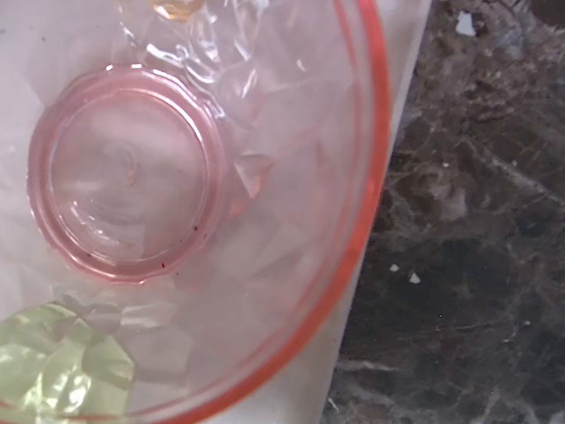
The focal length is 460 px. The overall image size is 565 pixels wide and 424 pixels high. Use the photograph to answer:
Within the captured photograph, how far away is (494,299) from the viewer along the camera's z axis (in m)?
0.182

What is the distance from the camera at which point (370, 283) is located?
0.171 m

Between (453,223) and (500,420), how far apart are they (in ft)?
0.225

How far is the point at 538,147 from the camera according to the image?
185 millimetres

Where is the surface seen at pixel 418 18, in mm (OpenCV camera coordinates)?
(38, -54, 163)

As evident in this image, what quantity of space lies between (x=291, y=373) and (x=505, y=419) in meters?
0.081

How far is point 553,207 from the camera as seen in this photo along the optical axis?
0.612 feet

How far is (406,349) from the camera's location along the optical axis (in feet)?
0.571

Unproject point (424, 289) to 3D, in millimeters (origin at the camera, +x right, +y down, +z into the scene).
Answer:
(46, 26, 176)

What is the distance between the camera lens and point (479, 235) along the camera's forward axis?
180 mm

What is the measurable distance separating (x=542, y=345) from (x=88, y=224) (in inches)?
6.39

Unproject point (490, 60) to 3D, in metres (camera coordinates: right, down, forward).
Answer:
(0.064, -0.045, 0.180)

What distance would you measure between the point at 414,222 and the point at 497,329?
0.153 ft

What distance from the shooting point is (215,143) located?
146 mm

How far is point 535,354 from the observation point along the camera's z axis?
0.610 ft

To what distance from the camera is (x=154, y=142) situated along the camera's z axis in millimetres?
142
